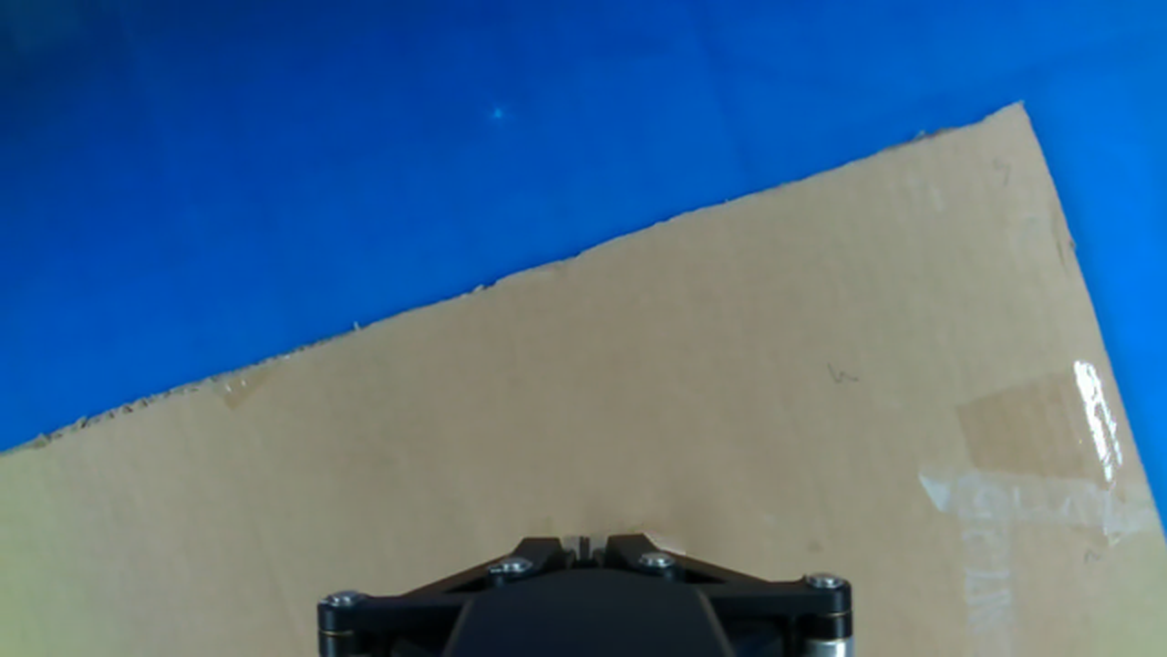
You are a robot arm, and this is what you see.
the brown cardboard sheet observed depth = 0.335 m
